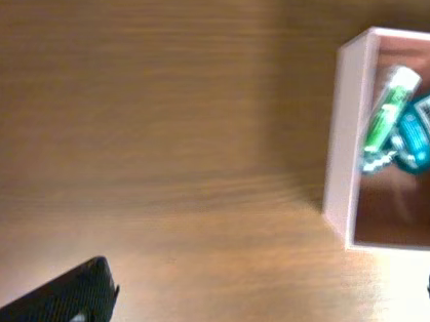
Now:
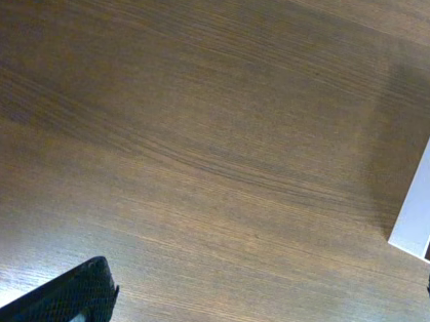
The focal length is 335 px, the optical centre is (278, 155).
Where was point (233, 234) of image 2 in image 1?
[141, 267]
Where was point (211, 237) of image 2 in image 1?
[118, 279]
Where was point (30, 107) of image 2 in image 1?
out of view
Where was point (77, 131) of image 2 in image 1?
out of view
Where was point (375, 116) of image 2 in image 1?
[260, 70]
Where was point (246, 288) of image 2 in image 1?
[180, 317]
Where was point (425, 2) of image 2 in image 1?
out of view
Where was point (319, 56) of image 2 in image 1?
[162, 16]
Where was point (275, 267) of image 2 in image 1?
[203, 285]
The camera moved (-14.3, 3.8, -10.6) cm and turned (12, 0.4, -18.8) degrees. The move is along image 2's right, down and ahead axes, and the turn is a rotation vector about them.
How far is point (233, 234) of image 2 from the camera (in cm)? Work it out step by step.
Same point in image 1: (141, 267)
Lens distortion: small
Corrected for the turn = (141, 267) rotated by (-12, -0.4, 18.8) degrees = (83, 294)
Shift in x = 83 - 233 = -150 px
Pixels from centre = 83 - 278 = -195 px
Depth = (focal length * move right - pixels from centre * move ahead) / shift = (335 * (-14.3) - (-195) * (-10.6)) / (-150) = (-4790.5 - 2067) / (-150) = -6857.5 / (-150) = 45.7 cm
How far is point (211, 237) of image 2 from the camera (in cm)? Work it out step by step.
Same point in image 1: (118, 279)
Lens distortion: small
Corrected for the turn = (118, 279) rotated by (-12, -0.4, 18.8) degrees = (54, 299)
Shift in x = 54 - 211 = -157 px
Pixels from centre = 54 - 278 = -224 px
Depth = (focal length * move right - pixels from centre * move ahead) / shift = (335 * (-14.3) - (-224) * (-10.6)) / (-157) = (-4790.5 - 2374.4) / (-157) = -7164.9 / (-157) = 45.6 cm
